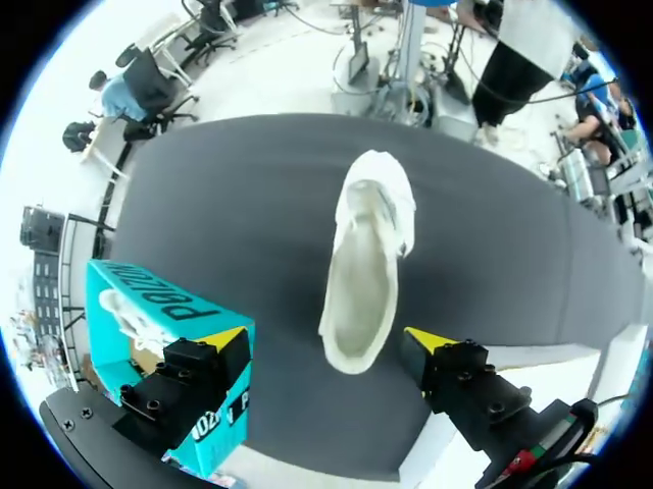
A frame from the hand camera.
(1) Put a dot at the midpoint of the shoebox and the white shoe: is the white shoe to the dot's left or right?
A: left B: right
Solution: B: right
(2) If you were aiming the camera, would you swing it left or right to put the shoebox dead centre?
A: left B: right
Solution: A: left
